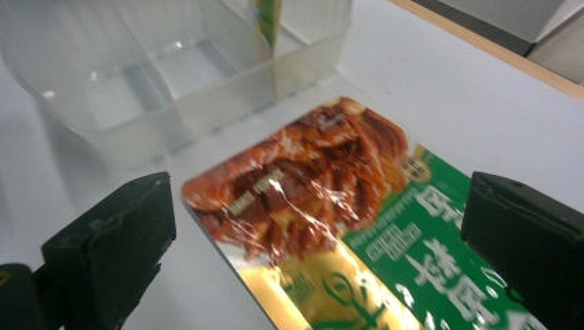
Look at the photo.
In this image, is pixel x=153, y=37 over 60 centimetres away from the camera? (Y/N) N
For the log: distance between pixel x=358, y=17 and pixel x=350, y=48? Approx. 6.7 centimetres
From this vantage point, how far off is pixel x=350, y=48? Approx. 31.3 centimetres
Looking at this photo, what's the depth of pixel x=163, y=146? Approx. 21.8 centimetres
What's the depth of pixel x=298, y=127 in this frame? Approx. 24.1 centimetres
Please tell me the depth of pixel x=358, y=17 as seen from the camera. Approx. 35.1 centimetres
Could you estimate how far pixel x=572, y=118 is from the camera? Approx. 25.5 centimetres
Find the distance between pixel x=204, y=146 and the camera. Approx. 23.5 centimetres
